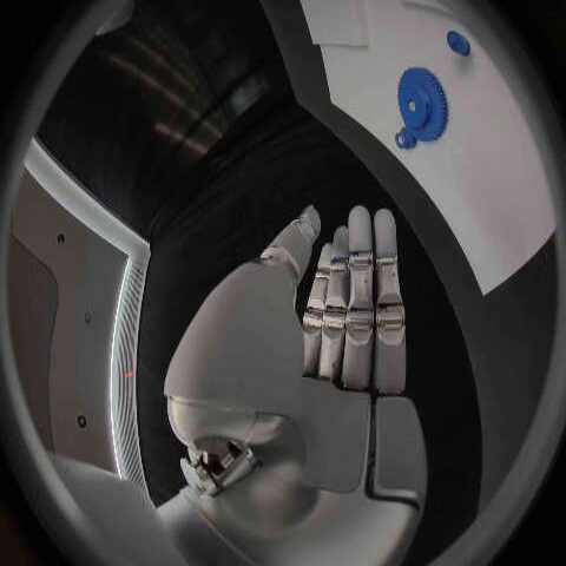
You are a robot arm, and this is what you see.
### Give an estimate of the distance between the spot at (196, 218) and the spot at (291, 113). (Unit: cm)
100.3

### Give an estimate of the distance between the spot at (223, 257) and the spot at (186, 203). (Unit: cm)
81.4

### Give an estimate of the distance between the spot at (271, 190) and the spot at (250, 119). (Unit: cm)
55.3

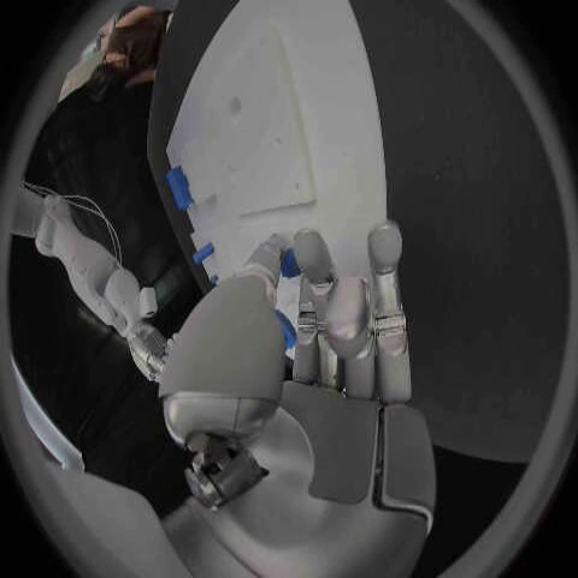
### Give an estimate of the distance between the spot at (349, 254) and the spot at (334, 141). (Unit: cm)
6.6

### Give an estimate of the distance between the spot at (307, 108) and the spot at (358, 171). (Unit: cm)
4.9

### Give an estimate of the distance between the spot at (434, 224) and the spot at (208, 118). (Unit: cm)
21.9

